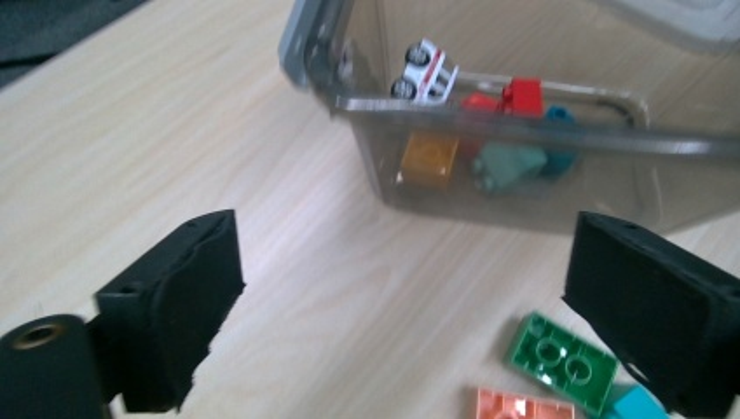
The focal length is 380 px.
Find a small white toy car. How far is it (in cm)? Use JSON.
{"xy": [424, 68], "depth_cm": 25.8}
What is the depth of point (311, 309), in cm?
24.2
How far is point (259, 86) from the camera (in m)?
0.322
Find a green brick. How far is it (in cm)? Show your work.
Position in the image: (562, 362)
Edges: (549, 387), (579, 337)
Size in pixels = sqrt((579 - 549)^2 + (387 - 337)^2) = 58 px
Real size: about 3.2 cm
Distance = focal length * real size / size in pixels = 380 * 3.2 / 58 = 21.0 cm
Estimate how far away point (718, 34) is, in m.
0.298
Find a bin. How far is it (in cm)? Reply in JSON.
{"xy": [524, 145], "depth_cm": 13.8}
